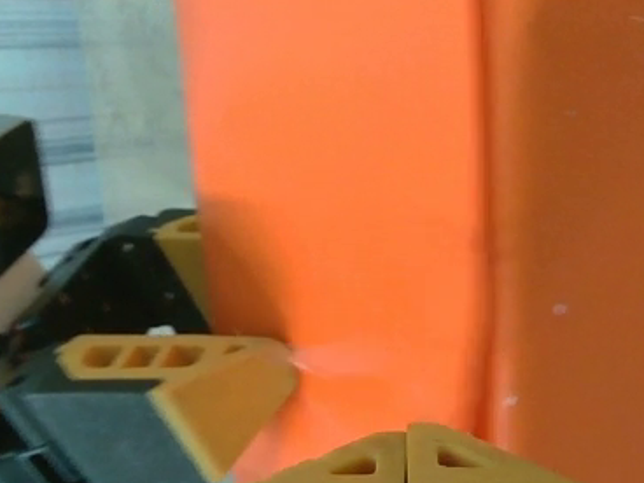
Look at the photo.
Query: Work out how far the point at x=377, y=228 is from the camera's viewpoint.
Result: Looks like 14.4 centimetres.
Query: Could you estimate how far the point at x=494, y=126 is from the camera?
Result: 10.7 centimetres.
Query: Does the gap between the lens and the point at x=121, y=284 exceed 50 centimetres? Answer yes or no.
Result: No.
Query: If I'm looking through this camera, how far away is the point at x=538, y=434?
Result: Looks like 12.4 centimetres.
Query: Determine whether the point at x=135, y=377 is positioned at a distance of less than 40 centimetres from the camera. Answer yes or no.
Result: Yes.
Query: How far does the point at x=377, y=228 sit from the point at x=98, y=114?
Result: Looks like 58.0 centimetres.
